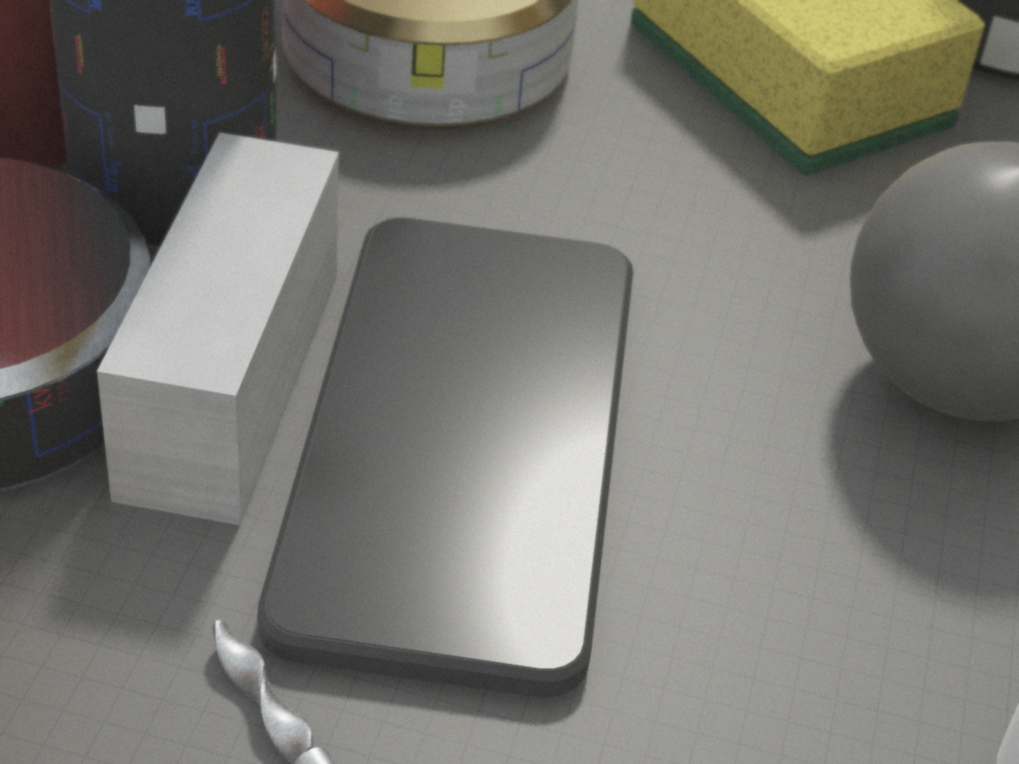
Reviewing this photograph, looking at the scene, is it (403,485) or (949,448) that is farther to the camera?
(949,448)

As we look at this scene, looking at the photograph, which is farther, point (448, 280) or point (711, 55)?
point (711, 55)

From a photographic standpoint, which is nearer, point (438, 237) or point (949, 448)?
point (949, 448)

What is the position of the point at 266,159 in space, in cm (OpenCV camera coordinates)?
(-5.7, -5.3, 43.0)

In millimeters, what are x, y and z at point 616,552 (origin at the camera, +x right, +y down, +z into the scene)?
(23, 37, 399)

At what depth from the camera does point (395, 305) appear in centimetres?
44.2

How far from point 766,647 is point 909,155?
0.191m

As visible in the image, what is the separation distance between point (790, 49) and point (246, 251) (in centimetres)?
17.3

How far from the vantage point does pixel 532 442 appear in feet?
1.347

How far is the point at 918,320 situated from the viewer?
0.405 metres

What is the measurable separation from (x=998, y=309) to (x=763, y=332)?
0.075 metres

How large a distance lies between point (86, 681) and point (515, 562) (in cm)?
9.1

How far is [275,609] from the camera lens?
370mm

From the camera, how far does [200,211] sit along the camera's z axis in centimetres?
41.4

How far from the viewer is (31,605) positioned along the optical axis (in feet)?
1.235

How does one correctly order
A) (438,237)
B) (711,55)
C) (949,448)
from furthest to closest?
1. (711,55)
2. (438,237)
3. (949,448)

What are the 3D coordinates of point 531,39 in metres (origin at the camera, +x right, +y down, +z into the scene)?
(0.006, -0.094, 0.499)

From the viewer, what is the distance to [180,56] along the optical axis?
42.0 centimetres

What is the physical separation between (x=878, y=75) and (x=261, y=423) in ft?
0.667

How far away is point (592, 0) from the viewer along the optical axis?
1.864ft

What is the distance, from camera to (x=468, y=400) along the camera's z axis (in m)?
0.419

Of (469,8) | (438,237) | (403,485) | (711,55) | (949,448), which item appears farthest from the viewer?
(711,55)

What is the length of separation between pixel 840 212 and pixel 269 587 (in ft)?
0.674
